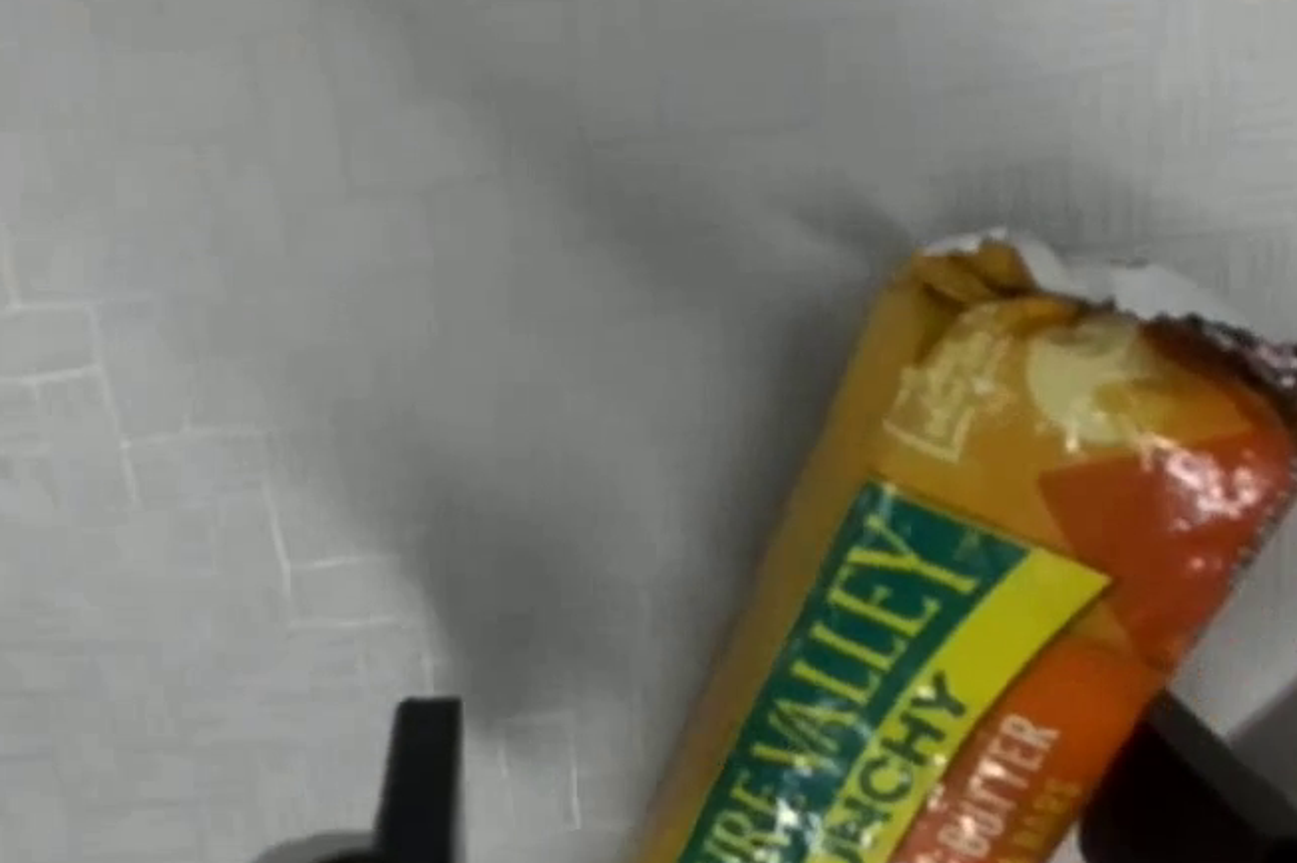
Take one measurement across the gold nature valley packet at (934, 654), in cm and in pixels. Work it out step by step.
True size ≈ 3.9 cm
Opposite edges: (770, 545), (1104, 767)
Size in the image = sqrt((1104 - 770)^2 + (767 - 545)^2) = 401 px
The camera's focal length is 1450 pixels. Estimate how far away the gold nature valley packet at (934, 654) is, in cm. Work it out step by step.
Depth = focal length * true size / size in the image = 1450 * 3.9 / 401 = 14.1 cm
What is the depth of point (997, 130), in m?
0.148
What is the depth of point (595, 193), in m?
0.154
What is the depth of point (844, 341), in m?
0.158
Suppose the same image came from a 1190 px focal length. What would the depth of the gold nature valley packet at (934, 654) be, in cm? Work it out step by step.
Depth = focal length * true size / size in the image = 1190 * 3.9 / 401 = 11.6 cm
